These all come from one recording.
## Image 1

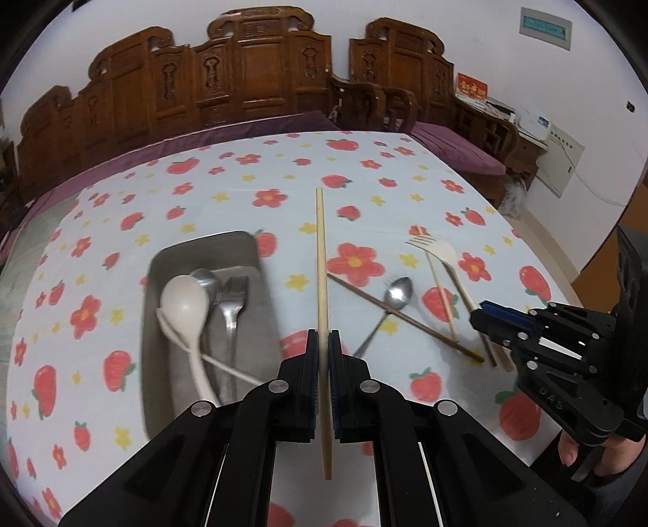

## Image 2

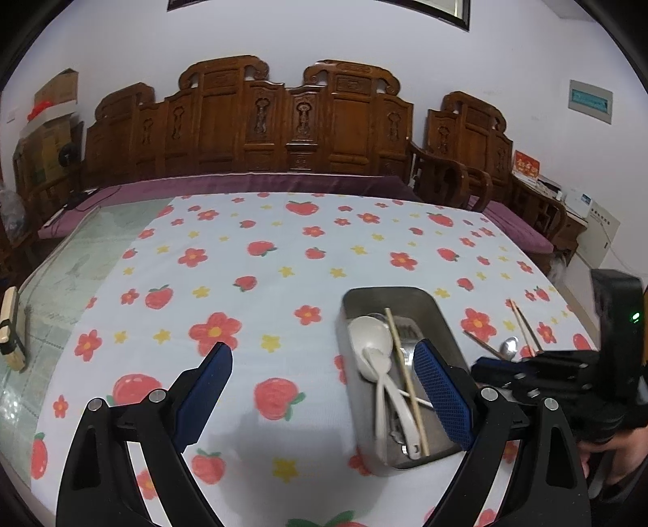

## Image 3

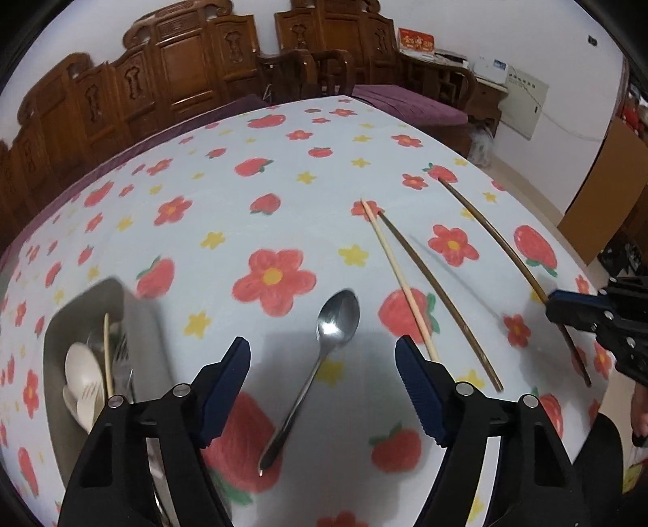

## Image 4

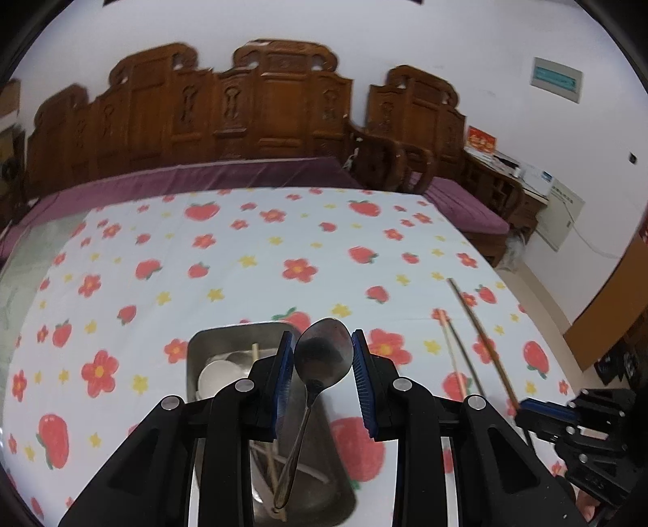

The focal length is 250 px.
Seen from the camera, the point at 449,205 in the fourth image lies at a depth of 0.932 m.
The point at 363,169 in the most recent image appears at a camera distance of 0.952 m.
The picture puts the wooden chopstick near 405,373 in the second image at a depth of 0.247 m.
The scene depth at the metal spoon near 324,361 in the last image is 0.110 m.
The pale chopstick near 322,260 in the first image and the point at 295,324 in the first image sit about 0.109 m from each other.
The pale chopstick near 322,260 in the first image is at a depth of 0.160 m.
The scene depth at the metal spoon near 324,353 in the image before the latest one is 0.171 m.
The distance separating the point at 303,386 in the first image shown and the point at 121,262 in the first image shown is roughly 0.363 m.
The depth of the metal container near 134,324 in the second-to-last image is 0.132 m.
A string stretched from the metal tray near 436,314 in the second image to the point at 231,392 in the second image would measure 0.255 m.
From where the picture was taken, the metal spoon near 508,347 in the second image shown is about 0.279 m away.
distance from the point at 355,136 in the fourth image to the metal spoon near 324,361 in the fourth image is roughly 1.126 m
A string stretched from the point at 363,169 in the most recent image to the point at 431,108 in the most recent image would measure 0.746 m.
